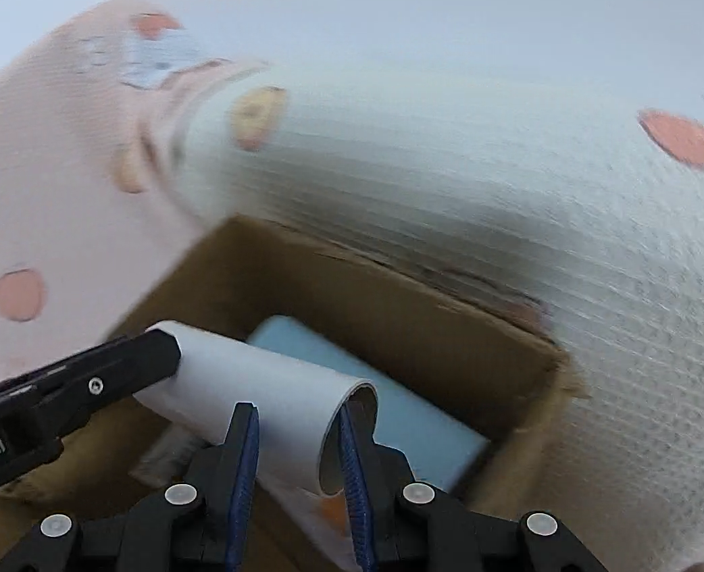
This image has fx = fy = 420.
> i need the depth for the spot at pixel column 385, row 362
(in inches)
Approximately 9.1in.
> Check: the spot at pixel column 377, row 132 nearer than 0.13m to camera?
Nope.
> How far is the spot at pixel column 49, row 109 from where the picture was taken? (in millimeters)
It's 373mm away.
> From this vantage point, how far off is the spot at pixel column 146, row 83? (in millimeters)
The depth is 397mm.
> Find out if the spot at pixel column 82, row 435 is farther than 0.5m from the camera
Nope.
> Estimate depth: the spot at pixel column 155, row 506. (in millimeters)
Maybe 68mm.
